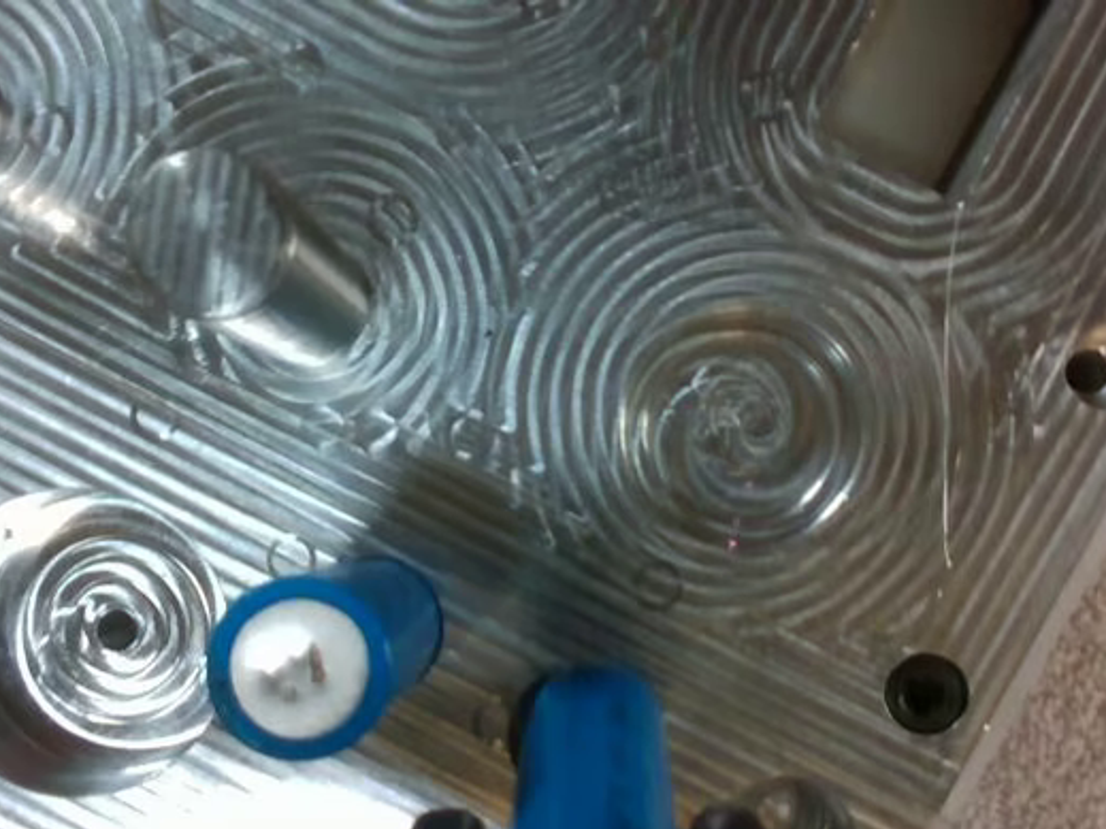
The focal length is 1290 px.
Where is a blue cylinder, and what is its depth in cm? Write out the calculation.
Location: (314, 651)
Opposite edges: (307, 577), (349, 746)
Span in pixels = sqrt((349 - 307)^2 + (746 - 577)^2) = 174 px
Real span: about 1.7 cm
Depth = focal length * real span / span in pixels = 1290 * 1.7 / 174 = 12.6 cm
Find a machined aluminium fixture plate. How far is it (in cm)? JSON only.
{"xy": [706, 399], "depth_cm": 16.9}
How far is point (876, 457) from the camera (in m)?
0.168
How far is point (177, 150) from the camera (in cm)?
17.0
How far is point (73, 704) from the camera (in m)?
0.176
